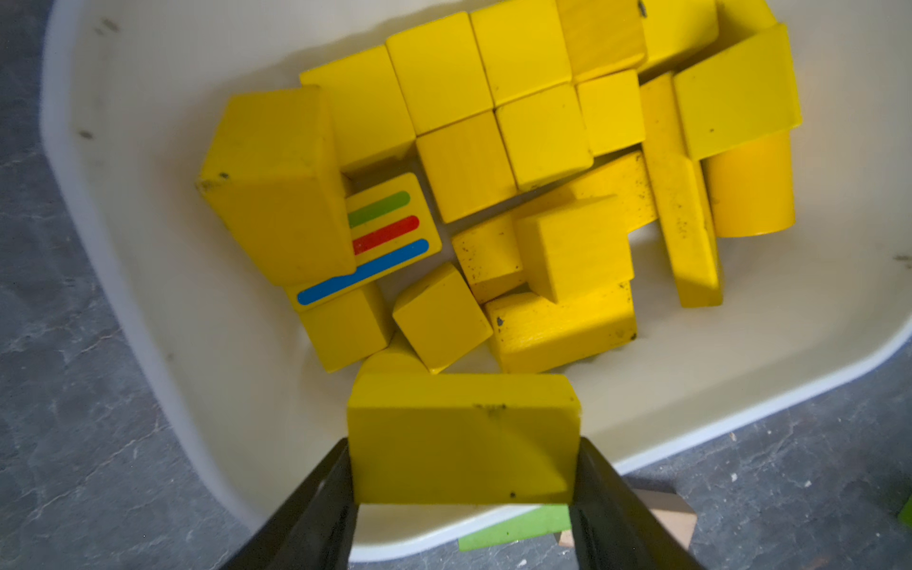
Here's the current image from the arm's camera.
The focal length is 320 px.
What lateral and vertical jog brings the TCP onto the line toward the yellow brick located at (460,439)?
right: 0 millimetres, up: 14 millimetres

